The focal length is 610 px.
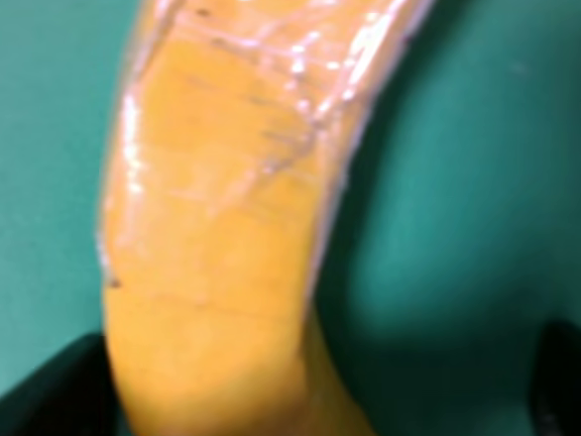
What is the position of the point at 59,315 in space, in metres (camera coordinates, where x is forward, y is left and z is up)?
(0.131, 0.049, -0.021)

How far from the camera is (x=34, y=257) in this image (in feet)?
0.416

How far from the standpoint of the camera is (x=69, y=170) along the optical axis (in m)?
0.121

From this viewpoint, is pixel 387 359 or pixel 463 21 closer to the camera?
pixel 463 21

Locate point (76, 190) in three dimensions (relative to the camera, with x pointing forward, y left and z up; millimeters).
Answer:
(122, 42, 5)

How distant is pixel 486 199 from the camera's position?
0.121m

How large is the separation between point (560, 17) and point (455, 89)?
0.85 inches

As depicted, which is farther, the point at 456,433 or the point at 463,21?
the point at 456,433

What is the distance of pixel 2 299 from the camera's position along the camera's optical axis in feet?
0.425

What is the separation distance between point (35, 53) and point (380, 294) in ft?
0.267

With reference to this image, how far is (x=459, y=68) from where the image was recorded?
0.114 metres

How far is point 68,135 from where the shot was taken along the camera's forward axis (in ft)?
0.390

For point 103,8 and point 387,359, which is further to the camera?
point 387,359

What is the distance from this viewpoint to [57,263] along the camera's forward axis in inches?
5.01

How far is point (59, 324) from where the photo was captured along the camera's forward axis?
0.431ft

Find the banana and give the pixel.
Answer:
(223, 263)

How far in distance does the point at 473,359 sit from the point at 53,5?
0.356ft

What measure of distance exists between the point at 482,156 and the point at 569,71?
0.021m
